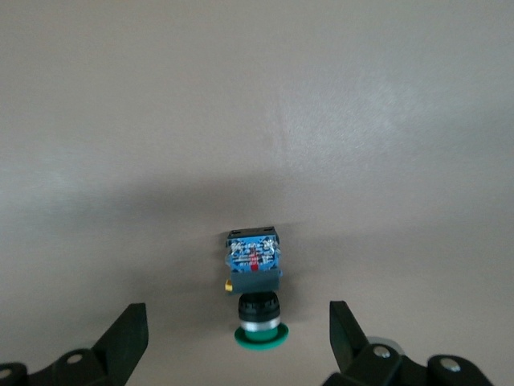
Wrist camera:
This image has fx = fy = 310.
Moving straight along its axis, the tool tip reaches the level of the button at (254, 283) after 4.5 centimeters.
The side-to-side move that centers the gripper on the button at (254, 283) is 0.9 centimeters to the right.
